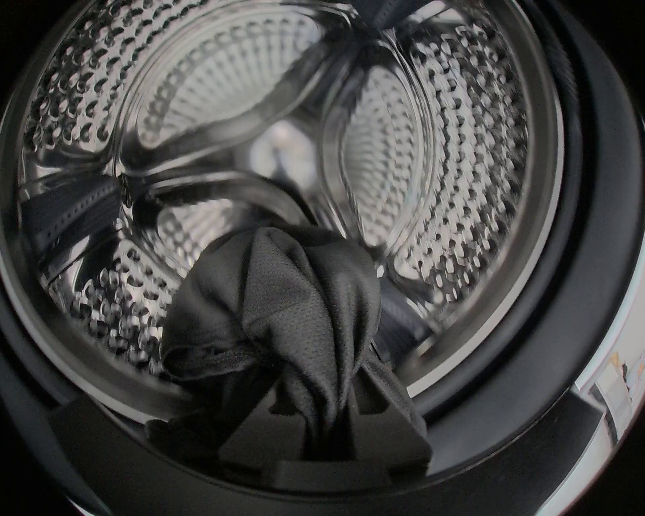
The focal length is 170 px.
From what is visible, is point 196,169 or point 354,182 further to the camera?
point 354,182

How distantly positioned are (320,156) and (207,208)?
160mm

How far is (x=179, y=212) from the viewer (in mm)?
192

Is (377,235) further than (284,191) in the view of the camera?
Yes

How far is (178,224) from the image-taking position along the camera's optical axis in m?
0.20

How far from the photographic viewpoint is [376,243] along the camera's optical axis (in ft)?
0.98

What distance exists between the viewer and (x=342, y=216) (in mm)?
248

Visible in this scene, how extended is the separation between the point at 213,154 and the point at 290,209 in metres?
0.12

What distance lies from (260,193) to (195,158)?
0.09 metres

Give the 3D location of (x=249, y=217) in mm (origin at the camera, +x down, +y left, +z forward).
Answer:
(-54, 96, 218)

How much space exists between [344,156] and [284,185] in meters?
0.09

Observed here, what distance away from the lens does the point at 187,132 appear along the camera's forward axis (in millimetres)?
144

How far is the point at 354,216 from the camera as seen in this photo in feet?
0.85

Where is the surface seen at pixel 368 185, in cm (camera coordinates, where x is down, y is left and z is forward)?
(-10.8, -6.8, 24.5)

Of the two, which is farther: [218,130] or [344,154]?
[344,154]

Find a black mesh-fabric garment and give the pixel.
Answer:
[283,309]

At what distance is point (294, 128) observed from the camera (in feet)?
0.56

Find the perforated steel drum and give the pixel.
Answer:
(471,135)

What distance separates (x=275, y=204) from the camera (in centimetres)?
21.2
